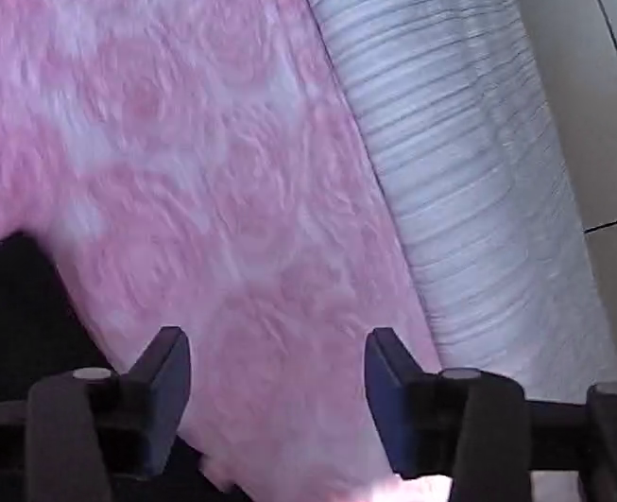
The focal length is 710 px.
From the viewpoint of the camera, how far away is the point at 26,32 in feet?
1.183

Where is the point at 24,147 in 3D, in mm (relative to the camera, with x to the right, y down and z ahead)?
(-149, -52, 346)

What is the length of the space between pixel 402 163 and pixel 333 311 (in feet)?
0.603

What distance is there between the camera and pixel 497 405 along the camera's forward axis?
0.313ft

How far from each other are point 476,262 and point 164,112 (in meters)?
0.369

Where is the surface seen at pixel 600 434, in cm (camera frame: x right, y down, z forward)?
(3.8, 2.5, 8.5)

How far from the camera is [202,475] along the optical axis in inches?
15.90

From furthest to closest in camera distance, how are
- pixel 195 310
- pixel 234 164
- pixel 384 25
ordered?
pixel 384 25 → pixel 234 164 → pixel 195 310

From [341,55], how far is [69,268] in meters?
0.406

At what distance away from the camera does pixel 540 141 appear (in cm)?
98.1

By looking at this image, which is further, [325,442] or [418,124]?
[418,124]

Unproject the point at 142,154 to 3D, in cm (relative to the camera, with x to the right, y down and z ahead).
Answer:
(-10.4, -5.9, 43.0)

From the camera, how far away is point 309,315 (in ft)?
1.814

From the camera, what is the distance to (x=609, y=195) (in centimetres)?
198.0

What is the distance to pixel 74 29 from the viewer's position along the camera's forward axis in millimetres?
396

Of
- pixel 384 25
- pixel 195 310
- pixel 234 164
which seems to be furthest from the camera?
pixel 384 25

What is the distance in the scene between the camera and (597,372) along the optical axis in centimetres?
97.8

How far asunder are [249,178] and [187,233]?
9.4 cm

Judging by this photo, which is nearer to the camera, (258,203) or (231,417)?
(231,417)

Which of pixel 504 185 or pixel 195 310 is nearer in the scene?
pixel 195 310

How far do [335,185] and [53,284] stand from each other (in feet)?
1.141

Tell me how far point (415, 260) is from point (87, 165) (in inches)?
15.88

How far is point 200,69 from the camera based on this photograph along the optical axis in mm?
508
